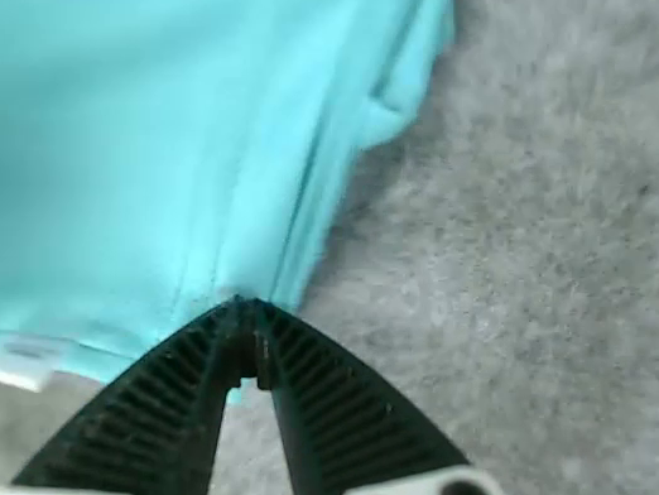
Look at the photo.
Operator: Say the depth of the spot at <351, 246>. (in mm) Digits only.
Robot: 144
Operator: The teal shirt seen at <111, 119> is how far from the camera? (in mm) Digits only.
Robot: 123
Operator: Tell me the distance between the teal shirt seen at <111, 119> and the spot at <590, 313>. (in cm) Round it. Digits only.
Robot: 13
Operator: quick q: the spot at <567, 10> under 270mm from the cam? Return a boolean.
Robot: true
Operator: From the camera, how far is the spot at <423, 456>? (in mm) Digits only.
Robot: 87
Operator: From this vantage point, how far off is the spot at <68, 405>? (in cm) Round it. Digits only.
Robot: 16
